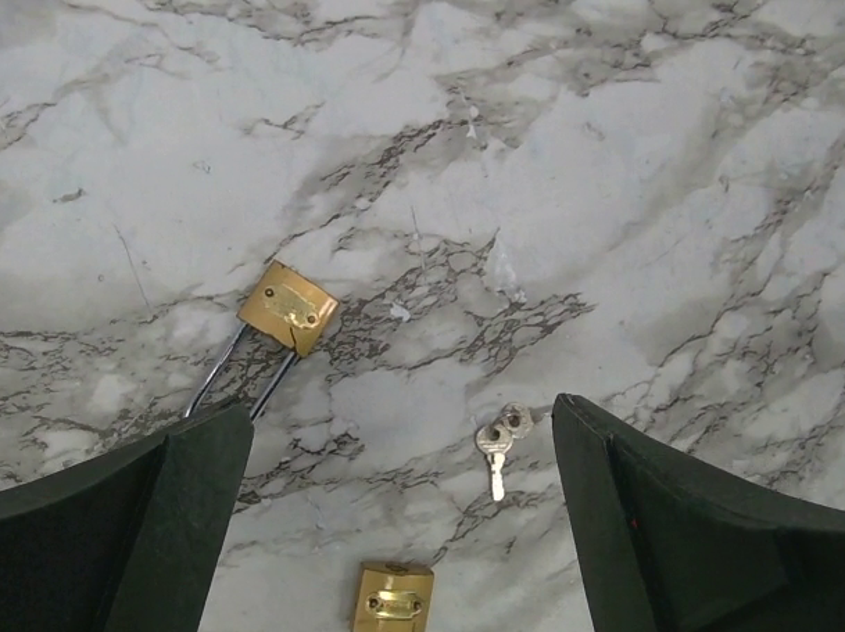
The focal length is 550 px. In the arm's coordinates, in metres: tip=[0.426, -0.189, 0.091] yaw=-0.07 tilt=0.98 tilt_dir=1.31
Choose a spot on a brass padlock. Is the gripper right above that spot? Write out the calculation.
Brass padlock: pixel (396, 592)
Going straight down, the gripper lands at: (358, 399)
Error right in the image ≈ 0.014 m
Error up in the image ≈ -0.074 m
Image right, in the arm's axes = (cos(yaw), sin(yaw)) = (cos(-0.07), sin(-0.07)) = (0.998, -0.070)
Image up, in the arm's axes = (-sin(yaw), cos(yaw)) = (0.070, 0.998)
Move = error right × image right + error up × image up = 0.014 × (0.998, -0.070) + (-0.074) × (0.070, 0.998) = (0.009, -0.075) m
Target = tip + move = (0.426, -0.189) + (0.009, -0.075) = (0.435, -0.264) m
Length of the move = √(0.009² + (-0.075)²) = 0.076 m
Lined up (within 0.02 m)? 0.076 ≥ 0.02, so no
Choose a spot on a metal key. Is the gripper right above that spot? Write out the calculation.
Metal key: pixel (494, 440)
Going straight down, the gripper lands at: (358, 399)
Error right in the image ≈ 0.059 m
Error up in the image ≈ -0.019 m
Image right, in the arm's axes = (cos(yaw), sin(yaw)) = (cos(-0.07), sin(-0.07)) = (0.998, -0.070)
Image up, in the arm's axes = (-sin(yaw), cos(yaw)) = (0.070, 0.998)
Move = error right × image right + error up × image up = 0.059 × (0.998, -0.070) + (-0.019) × (0.070, 0.998) = (0.058, -0.023) m
Target = tip + move = (0.426, -0.189) + (0.058, -0.023) = (0.484, -0.212) m
Length of the move = √(0.058² + (-0.023)²) = 0.062 m
Lined up (within 0.02 m)? 0.062 ≥ 0.02, so no
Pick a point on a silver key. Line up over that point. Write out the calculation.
Silver key: pixel (515, 419)
Going straight down, the gripper lands at: (358, 399)
Error right in the image ≈ 0.069 m
Error up in the image ≈ -0.010 m
Image right, in the arm's axes = (cos(yaw), sin(yaw)) = (cos(-0.07), sin(-0.07)) = (0.998, -0.070)
Image up, in the arm's axes = (-sin(yaw), cos(yaw)) = (0.070, 0.998)
Move = error right × image right + error up × image up = 0.069 × (0.998, -0.070) + (-0.010) × (0.070, 0.998) = (0.068, -0.015) m
Target = tip + move = (0.426, -0.189) + (0.068, -0.015) = (0.494, -0.204) m
Length of the move = √(0.068² + (-0.015)²) = 0.070 m
Lined up before the move (within 0.02 m)? 0.070 ≥ 0.02, so no
